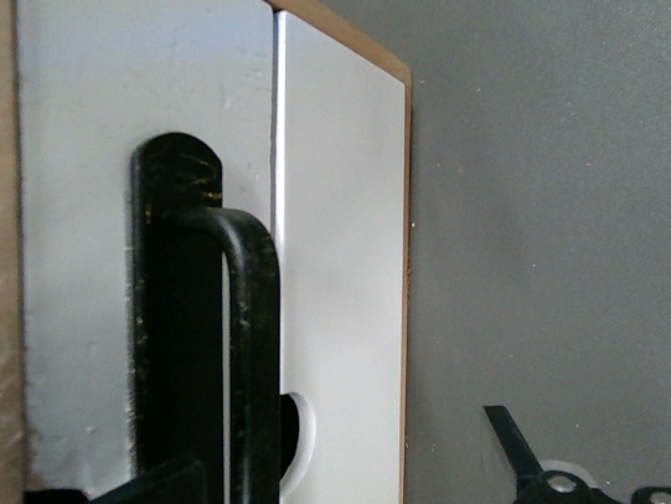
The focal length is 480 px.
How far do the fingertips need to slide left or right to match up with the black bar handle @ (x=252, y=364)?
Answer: 2 cm left
